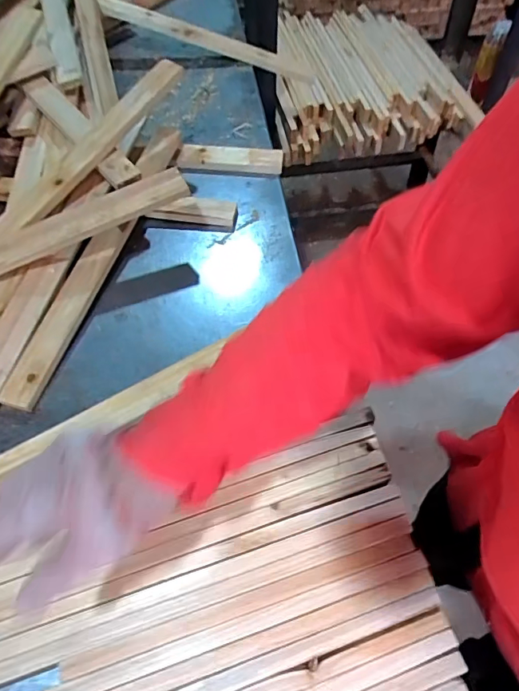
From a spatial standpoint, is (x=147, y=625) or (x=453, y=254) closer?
(x=453, y=254)

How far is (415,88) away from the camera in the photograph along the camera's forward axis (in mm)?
1170

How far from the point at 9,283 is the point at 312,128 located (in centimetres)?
87.0

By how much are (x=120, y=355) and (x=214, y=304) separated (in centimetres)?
13.5

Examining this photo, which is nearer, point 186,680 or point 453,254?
point 453,254

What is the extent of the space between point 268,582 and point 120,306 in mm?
386

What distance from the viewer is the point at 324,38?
1.479 m

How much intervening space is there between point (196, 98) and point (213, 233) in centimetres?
36.8

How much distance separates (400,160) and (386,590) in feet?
5.433

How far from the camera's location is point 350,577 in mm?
388

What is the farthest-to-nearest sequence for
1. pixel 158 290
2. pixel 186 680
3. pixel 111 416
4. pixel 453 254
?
pixel 158 290
pixel 111 416
pixel 186 680
pixel 453 254

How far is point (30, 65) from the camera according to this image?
74.1cm

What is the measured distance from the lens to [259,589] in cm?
38.3

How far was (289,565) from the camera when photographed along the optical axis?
0.393 meters

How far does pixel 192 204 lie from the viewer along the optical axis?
667 millimetres

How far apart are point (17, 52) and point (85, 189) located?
1.192 ft

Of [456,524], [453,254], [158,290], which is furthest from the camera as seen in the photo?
[158,290]

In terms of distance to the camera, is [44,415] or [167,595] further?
[44,415]

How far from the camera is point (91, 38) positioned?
30.39 inches

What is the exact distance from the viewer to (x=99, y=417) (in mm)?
491

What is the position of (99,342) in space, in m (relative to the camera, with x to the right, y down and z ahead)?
(-0.200, -0.003, 0.565)

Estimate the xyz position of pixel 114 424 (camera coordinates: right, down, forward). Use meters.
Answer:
(-0.156, 0.085, 0.487)

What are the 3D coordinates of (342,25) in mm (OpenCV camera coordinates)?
(253, -973, 1374)
